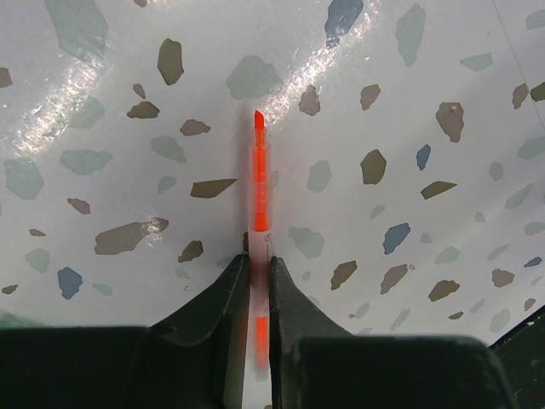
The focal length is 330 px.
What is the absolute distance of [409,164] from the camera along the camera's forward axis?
0.149m

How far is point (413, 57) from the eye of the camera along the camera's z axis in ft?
0.417

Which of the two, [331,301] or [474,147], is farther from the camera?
[331,301]

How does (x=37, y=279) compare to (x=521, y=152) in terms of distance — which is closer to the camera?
(x=37, y=279)

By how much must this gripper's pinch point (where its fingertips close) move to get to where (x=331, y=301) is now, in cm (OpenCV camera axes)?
(3.7, 2.5, 2.8)

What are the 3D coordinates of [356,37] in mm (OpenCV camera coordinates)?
(28, -61, 119)

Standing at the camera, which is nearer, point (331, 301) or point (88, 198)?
point (88, 198)

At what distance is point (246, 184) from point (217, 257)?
37 millimetres

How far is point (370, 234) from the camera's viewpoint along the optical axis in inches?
6.36

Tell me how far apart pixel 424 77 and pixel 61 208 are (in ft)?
0.490

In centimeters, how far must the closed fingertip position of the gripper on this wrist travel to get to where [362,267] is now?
5.6

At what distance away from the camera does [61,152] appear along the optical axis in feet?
0.376

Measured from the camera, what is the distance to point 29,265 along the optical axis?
0.130 m

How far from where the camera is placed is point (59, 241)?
0.421 feet

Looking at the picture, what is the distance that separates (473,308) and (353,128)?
152 millimetres

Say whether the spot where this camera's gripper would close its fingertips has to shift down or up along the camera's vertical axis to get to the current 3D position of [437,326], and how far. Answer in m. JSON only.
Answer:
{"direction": "down", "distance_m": 0.051}

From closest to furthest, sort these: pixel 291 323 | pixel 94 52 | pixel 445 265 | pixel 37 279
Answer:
pixel 291 323, pixel 94 52, pixel 37 279, pixel 445 265

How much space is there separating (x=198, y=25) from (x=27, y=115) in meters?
0.063

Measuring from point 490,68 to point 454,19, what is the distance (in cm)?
2.8

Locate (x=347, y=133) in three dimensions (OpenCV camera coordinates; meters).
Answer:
(0.028, -0.030, 0.135)

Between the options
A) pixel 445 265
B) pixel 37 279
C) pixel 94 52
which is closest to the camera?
pixel 94 52

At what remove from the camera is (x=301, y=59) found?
11.8 cm

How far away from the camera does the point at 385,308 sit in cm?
18.9

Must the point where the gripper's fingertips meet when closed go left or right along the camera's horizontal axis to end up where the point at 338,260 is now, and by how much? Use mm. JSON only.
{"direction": "right", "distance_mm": 38}

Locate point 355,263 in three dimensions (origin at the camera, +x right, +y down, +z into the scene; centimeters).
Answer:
(3.9, 2.9, 16.8)

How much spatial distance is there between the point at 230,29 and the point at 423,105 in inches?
3.27

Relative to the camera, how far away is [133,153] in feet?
0.394
